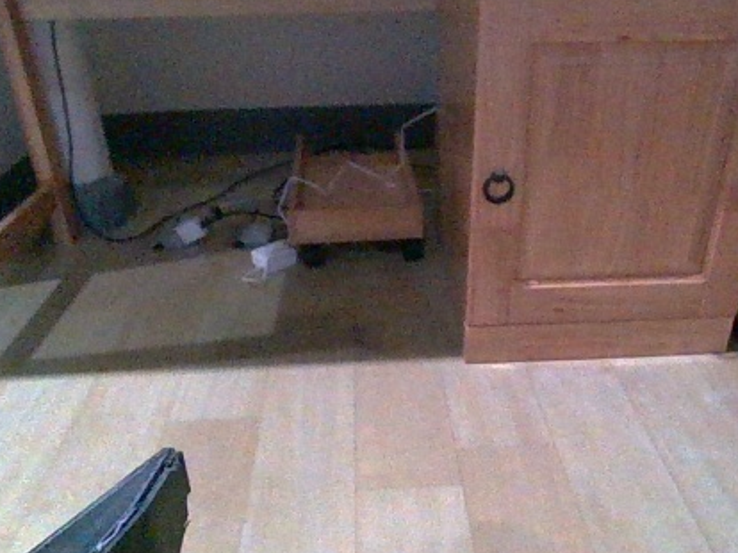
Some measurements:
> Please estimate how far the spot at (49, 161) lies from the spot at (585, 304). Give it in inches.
roughly 41.8 in
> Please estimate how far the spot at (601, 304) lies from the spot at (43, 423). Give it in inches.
roughly 31.5 in
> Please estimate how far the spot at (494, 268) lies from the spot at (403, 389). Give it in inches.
roughly 8.5 in
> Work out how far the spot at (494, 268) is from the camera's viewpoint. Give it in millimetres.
roughly 1005 mm
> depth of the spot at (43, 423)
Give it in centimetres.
roughly 97.5 cm
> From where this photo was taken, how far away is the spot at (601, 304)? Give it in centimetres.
roughly 102.7 cm
